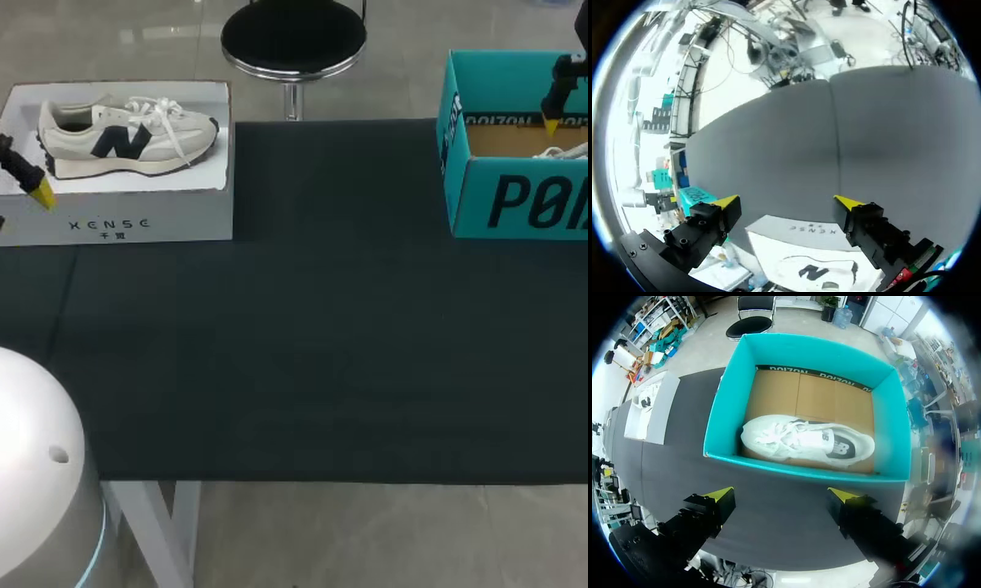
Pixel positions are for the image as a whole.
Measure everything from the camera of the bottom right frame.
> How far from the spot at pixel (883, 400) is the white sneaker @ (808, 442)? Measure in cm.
about 28.7 centimetres
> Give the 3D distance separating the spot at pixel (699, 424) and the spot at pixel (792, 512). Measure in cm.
about 38.8 centimetres
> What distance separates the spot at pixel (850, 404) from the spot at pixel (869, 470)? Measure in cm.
about 20.7 centimetres
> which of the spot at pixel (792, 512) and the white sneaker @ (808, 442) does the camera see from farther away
the spot at pixel (792, 512)
